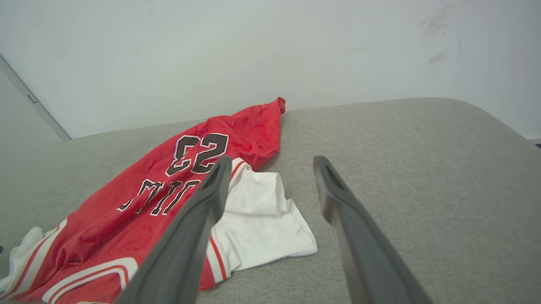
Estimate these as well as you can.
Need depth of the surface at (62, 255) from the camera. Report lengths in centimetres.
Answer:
22.6 centimeters.
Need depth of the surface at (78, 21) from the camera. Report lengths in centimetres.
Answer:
59.0 centimeters.
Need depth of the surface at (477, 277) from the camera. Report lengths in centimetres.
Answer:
16.9 centimeters.
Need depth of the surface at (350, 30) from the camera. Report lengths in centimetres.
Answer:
53.2 centimeters.
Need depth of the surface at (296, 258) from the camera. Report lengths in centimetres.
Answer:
20.7 centimeters.
